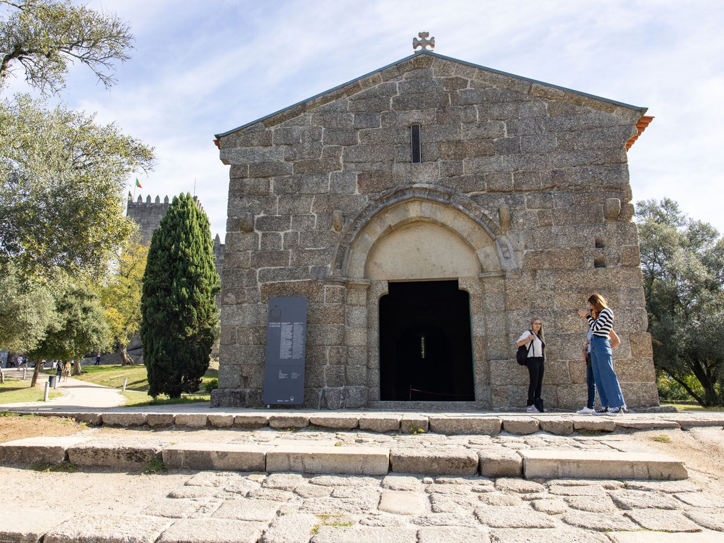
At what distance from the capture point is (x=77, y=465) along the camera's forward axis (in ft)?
17.7

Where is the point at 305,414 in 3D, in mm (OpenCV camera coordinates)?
(-759, 1913, 6925)

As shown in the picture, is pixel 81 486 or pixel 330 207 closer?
pixel 81 486

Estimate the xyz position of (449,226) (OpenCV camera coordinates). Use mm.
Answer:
(1578, -818, 9408)

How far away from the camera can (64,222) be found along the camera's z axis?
8.89 m

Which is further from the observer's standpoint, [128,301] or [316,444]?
[128,301]

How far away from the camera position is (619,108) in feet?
30.6

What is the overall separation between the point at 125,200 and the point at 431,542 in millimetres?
10286

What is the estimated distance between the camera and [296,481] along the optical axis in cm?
469

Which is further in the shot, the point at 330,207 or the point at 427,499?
the point at 330,207

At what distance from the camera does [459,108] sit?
9743mm

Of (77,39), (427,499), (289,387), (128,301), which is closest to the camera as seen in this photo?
(427,499)

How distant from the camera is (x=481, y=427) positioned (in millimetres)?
6387

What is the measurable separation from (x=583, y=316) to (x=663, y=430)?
7.08ft

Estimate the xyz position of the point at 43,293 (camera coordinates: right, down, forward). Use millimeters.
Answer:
(-11907, 819, 19015)

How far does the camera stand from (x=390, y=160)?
964 centimetres

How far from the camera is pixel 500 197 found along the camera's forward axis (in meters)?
9.30

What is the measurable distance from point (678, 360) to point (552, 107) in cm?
1194

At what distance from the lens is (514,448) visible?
17.9ft

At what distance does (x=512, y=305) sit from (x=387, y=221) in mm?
2638

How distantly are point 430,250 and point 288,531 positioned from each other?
21.9 ft

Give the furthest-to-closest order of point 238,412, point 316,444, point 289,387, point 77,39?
point 77,39, point 289,387, point 238,412, point 316,444

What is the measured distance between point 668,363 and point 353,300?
13339 mm
